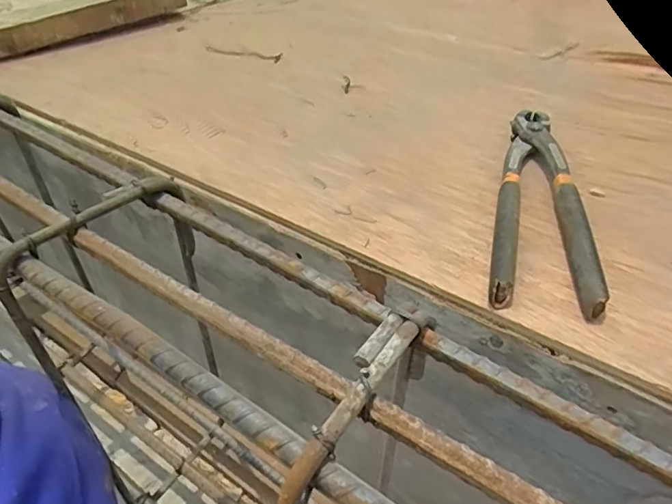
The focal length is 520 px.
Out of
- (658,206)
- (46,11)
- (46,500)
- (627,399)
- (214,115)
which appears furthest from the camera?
(46,11)

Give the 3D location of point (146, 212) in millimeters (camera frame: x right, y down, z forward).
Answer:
(-163, -34, 448)

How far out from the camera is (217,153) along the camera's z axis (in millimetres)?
422

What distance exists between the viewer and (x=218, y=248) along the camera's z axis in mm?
416

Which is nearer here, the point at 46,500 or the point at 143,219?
the point at 46,500

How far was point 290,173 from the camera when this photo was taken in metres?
0.392

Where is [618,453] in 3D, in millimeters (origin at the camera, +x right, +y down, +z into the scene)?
(113, 81, 208)

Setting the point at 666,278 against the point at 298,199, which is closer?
the point at 666,278

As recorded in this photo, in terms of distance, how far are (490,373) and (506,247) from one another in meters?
0.092

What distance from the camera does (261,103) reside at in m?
0.483

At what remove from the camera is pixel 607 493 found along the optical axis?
0.965 feet

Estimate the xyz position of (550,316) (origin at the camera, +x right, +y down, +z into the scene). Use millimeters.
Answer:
(115, 35, 279)

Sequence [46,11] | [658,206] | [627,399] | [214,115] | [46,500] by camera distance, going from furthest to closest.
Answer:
[46,11] > [214,115] > [658,206] > [46,500] > [627,399]

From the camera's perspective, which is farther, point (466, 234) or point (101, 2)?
point (101, 2)

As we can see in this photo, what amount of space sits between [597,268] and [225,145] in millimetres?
296

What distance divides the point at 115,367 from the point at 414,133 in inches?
16.95

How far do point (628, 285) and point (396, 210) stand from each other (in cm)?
14.7

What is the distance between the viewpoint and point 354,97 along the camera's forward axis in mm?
510

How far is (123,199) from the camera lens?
0.304 metres

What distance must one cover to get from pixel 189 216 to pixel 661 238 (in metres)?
0.298

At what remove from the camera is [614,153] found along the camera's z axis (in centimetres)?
42.0

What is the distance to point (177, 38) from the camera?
26.41 inches

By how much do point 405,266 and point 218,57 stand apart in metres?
0.406
